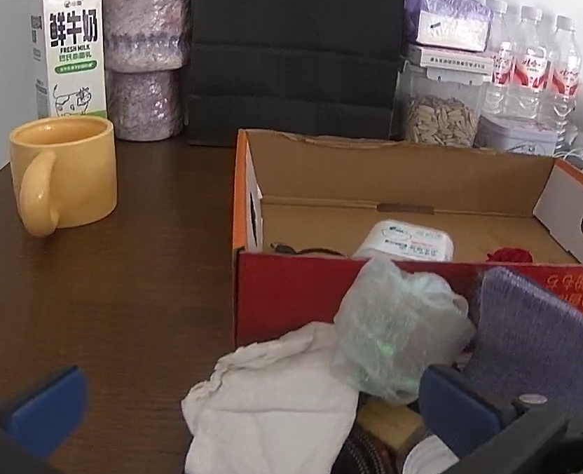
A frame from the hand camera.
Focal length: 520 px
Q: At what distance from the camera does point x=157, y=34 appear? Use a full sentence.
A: The estimated depth of point x=157, y=34 from the camera is 57.9 cm.
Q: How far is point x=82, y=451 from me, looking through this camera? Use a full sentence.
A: In this image, the depth of point x=82, y=451 is roughly 22.2 cm.
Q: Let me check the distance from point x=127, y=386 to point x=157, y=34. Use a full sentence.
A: A string stretched from point x=127, y=386 to point x=157, y=34 would measure 45.6 cm.
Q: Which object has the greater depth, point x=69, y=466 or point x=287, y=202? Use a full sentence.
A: Between point x=287, y=202 and point x=69, y=466, the one that lies farther from the camera is point x=287, y=202.
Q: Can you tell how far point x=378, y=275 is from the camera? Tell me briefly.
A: The distance from the camera to point x=378, y=275 is 23.0 cm.
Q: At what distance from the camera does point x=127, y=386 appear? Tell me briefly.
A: Point x=127, y=386 has a depth from the camera of 26.7 cm.
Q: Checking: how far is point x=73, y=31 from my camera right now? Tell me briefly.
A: The scene depth at point x=73, y=31 is 52.3 cm.
